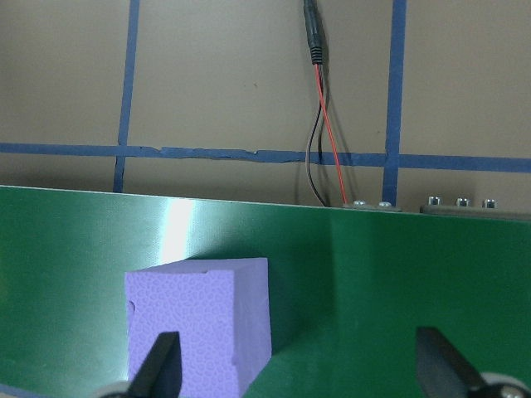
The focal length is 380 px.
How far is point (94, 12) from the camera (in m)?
0.369
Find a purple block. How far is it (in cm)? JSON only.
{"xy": [199, 324], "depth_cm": 18.4}
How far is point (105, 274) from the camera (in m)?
0.263
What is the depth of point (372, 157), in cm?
28.9
